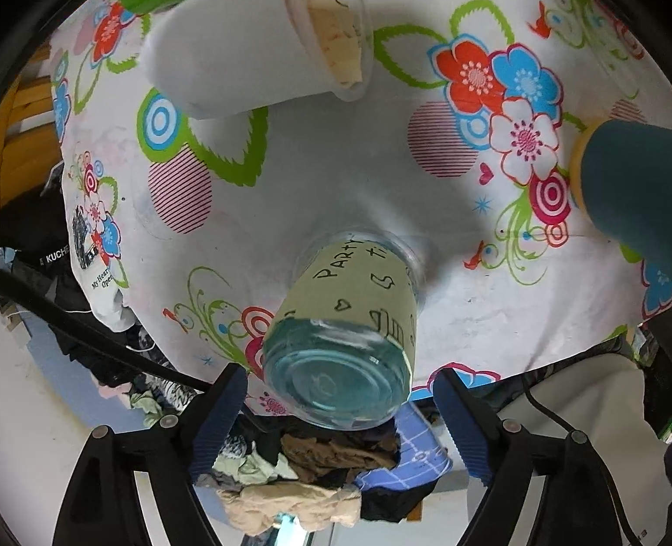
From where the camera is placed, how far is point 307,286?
0.329 ft

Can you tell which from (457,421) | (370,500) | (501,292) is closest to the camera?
(457,421)

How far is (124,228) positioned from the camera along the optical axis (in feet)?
0.564

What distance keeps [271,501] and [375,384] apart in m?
1.108

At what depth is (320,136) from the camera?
119 millimetres

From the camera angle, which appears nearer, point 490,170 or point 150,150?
point 490,170

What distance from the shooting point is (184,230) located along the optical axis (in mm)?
160

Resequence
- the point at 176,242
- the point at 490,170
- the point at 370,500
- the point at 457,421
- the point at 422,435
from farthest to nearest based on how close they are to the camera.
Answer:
the point at 370,500 → the point at 422,435 → the point at 176,242 → the point at 490,170 → the point at 457,421

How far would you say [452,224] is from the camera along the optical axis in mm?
125

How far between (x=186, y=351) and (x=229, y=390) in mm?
168

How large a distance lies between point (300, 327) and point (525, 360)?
0.547 ft

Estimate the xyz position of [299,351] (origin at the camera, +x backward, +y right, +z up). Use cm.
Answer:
(-8.5, -1.2, -2.6)

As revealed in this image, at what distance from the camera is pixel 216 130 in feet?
0.412

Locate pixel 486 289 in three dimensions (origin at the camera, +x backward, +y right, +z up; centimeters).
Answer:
(-13.6, 8.6, -0.8)

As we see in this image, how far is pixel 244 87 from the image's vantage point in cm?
7.3

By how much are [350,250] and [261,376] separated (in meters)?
0.149

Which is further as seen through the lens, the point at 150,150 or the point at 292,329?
the point at 150,150

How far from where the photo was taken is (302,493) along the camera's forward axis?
2.495 feet

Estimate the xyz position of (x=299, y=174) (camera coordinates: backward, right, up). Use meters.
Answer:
(-0.131, -0.019, 0.051)

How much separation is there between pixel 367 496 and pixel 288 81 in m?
1.443

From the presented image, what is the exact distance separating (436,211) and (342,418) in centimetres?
10.5

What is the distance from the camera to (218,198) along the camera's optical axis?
5.72 inches

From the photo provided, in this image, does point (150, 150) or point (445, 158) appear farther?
point (150, 150)
